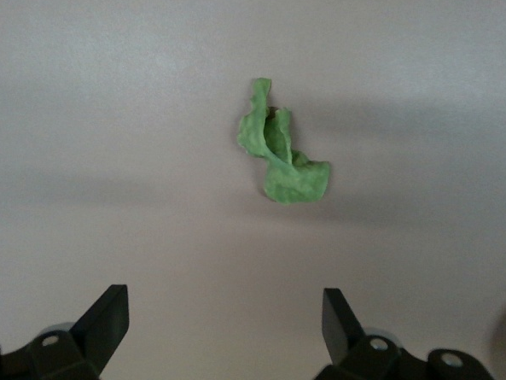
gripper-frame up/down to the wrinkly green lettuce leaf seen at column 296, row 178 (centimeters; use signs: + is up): 4.9
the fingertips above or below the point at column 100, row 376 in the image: above
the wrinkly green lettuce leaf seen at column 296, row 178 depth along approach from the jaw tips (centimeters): 15.0
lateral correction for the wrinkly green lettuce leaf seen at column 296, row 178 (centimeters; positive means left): -5.7
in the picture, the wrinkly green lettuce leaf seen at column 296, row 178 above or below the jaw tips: above
